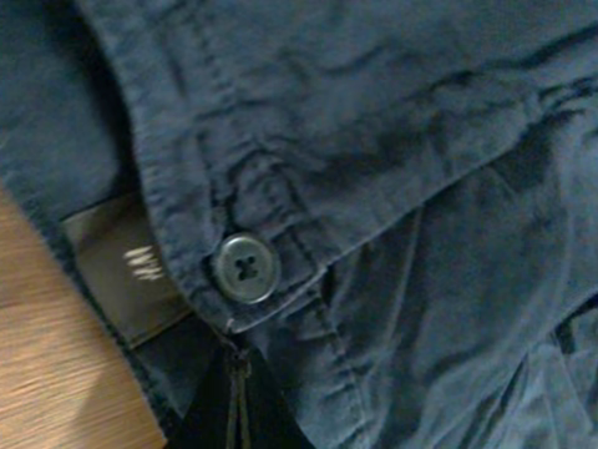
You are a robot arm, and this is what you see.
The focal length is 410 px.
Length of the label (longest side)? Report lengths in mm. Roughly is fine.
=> 37 mm
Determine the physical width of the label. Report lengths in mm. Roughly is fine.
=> 19 mm
